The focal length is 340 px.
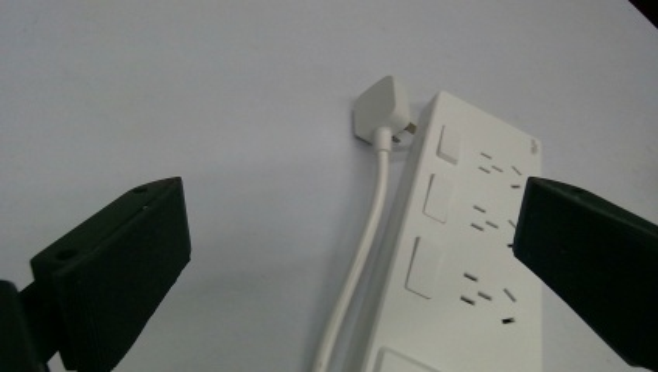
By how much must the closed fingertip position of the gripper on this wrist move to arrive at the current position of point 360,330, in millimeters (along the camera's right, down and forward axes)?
(5, 67, 48)

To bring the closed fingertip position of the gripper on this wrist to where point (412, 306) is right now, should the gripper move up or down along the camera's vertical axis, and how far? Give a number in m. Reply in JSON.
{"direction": "down", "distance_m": 0.054}

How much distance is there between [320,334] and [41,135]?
174mm

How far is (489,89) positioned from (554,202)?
257mm

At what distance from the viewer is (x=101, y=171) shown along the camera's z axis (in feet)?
0.563

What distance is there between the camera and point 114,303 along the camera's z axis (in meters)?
0.063

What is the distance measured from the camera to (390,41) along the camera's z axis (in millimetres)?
296

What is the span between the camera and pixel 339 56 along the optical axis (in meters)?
0.267

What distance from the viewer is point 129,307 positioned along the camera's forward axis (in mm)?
67

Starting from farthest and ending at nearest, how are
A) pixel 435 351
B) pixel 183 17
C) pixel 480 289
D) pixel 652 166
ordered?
pixel 652 166
pixel 183 17
pixel 480 289
pixel 435 351

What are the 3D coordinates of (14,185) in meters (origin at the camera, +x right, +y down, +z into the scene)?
(-0.148, -0.001, 0.157)

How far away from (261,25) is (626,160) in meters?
0.346

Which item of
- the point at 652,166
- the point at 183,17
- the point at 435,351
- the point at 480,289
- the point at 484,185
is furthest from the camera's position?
the point at 652,166

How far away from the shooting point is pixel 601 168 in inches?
11.52

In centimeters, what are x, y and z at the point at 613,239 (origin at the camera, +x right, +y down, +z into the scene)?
(5.8, 1.1, 6.8)

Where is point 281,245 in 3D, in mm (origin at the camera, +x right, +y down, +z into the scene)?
(-25, 32, 180)

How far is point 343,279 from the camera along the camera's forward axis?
167 mm

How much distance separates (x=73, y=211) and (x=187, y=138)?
6.6 cm

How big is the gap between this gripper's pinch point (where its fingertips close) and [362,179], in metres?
0.105

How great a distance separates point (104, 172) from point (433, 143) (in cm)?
18.8

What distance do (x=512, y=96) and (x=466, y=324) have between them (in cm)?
23.2

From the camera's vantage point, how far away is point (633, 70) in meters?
0.407

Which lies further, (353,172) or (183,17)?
(183,17)

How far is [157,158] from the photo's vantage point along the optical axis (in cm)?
18.4

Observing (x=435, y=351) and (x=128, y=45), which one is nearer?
(x=435, y=351)

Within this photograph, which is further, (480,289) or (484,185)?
(484,185)

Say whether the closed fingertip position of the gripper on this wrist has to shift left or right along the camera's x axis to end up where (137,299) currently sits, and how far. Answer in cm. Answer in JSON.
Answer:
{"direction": "left", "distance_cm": 5.0}
